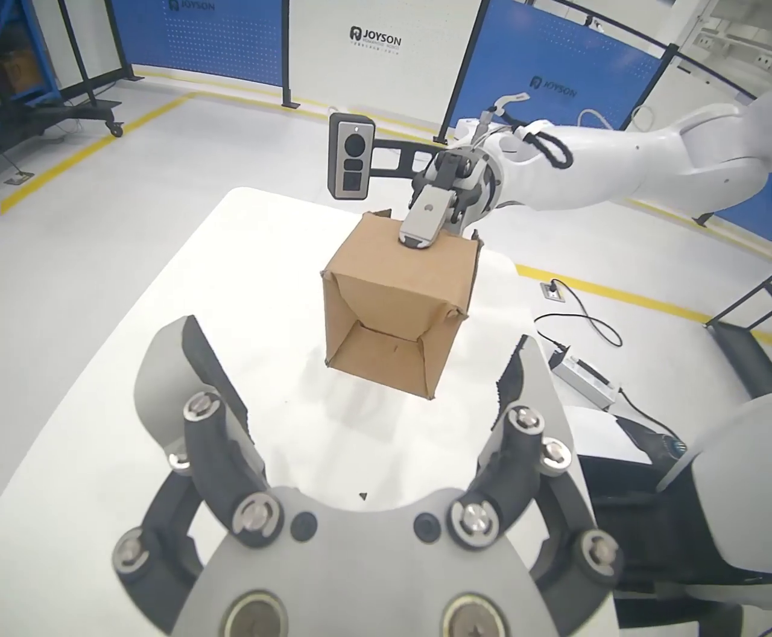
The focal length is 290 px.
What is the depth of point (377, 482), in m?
0.294
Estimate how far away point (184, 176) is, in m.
1.618
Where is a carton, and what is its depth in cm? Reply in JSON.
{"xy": [397, 285], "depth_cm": 14.7}
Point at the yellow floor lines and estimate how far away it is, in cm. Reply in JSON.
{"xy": [78, 157], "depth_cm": 156.0}
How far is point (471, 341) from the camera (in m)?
0.441
